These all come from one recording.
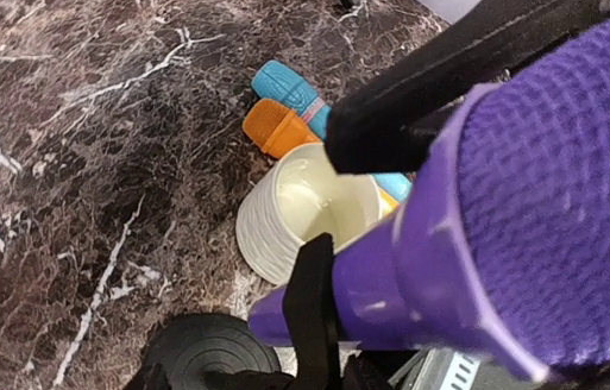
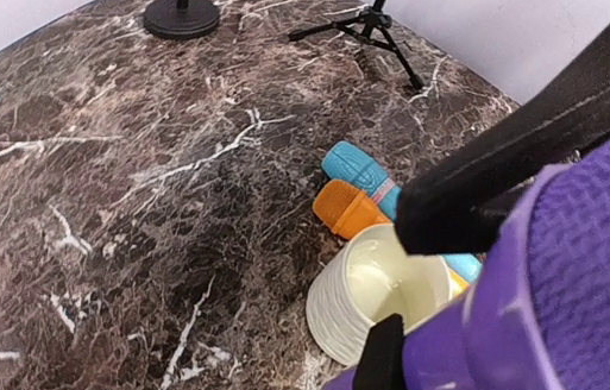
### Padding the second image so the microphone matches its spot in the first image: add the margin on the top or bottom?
bottom

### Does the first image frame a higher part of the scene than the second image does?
no

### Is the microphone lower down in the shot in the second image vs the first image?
yes

